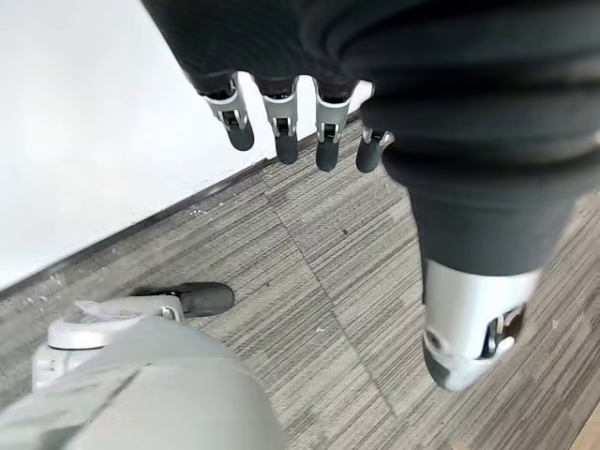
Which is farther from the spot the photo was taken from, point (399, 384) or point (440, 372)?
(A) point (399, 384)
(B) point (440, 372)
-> A
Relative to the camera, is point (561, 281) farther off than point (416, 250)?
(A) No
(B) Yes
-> B
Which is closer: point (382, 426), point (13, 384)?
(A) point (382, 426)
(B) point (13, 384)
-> B
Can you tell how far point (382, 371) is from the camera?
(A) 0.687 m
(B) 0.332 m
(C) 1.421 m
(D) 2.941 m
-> A
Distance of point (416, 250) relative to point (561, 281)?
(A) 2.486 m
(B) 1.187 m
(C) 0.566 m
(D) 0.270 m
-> C
